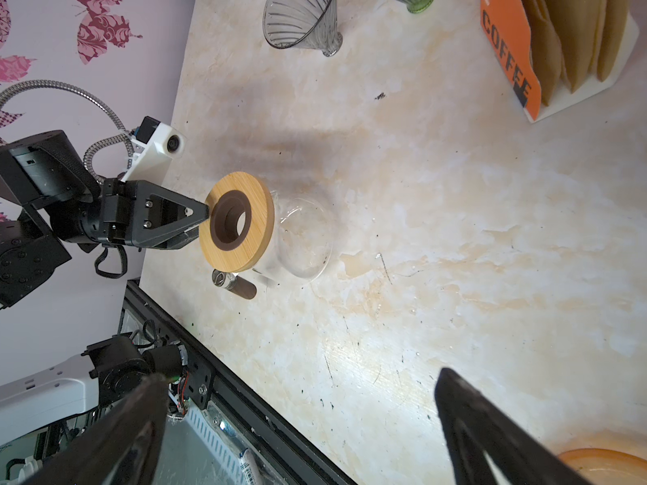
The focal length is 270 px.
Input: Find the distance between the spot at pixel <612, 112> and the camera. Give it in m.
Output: The spot at pixel <612, 112> sits about 0.225 metres away.
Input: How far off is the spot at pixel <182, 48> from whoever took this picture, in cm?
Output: Looks like 64.9 centimetres.
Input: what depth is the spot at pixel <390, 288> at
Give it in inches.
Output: Approximately 12.2 inches.
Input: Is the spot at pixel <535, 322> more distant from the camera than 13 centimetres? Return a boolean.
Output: true
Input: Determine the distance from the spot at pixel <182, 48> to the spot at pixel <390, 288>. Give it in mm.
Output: approx 754 millimetres
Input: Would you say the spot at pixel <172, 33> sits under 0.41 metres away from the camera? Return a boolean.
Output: false
